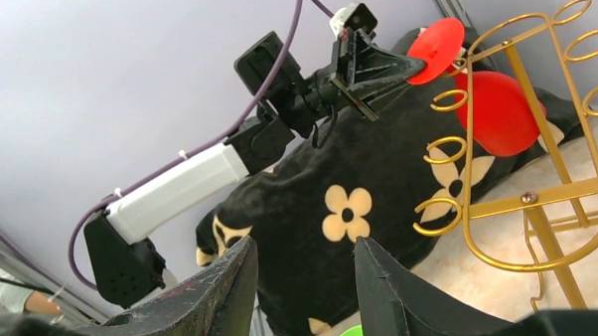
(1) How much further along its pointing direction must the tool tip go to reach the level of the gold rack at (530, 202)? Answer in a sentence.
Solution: To be level with the gold rack at (530, 202), the gripper must still advance 6.0 centimeters.
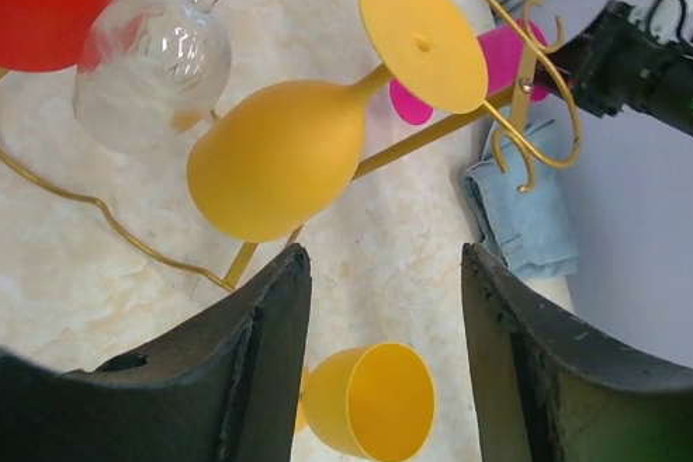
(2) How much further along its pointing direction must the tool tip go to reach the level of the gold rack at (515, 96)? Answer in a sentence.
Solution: To be level with the gold rack at (515, 96), the gripper must still advance 14.6 centimeters.
